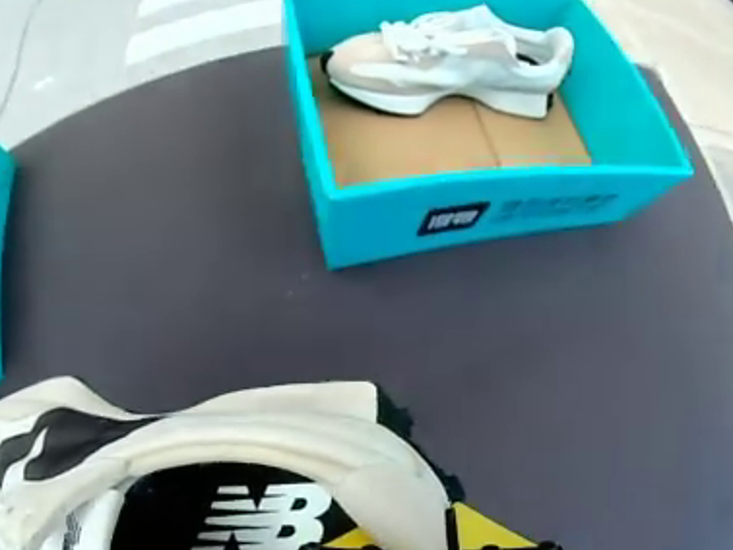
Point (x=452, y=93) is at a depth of 18.3 inches.
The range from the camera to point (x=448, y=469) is 13.4 inches.
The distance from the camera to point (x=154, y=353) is 13.8 inches.
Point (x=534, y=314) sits 15.6 inches from the camera.
